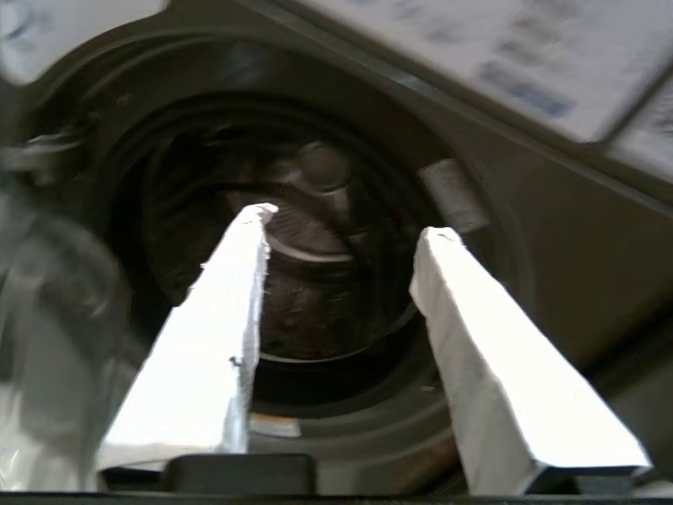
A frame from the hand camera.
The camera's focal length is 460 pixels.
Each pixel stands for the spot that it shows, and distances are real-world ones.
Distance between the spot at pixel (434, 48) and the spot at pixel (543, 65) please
6.6 centimeters
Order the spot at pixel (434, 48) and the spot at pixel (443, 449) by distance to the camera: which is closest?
The spot at pixel (434, 48)
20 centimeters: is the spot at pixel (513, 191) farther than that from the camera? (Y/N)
Y
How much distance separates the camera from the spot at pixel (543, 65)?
29.0 centimeters
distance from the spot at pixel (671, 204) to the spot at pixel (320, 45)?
26.8 centimeters
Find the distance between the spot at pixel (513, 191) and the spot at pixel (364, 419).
37.6 centimeters
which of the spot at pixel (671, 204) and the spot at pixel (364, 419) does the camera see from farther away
The spot at pixel (364, 419)
